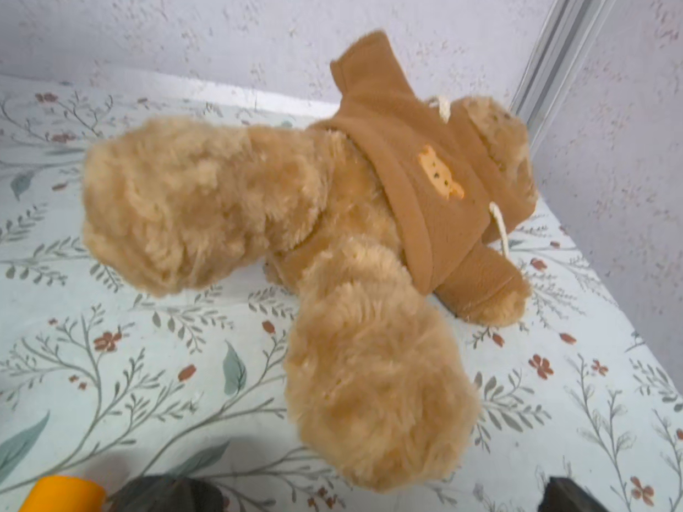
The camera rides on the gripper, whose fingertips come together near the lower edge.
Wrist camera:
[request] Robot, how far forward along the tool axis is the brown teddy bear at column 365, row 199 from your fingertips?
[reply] Around 0.141 m to go.
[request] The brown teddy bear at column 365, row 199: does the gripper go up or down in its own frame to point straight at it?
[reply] Move the gripper up.
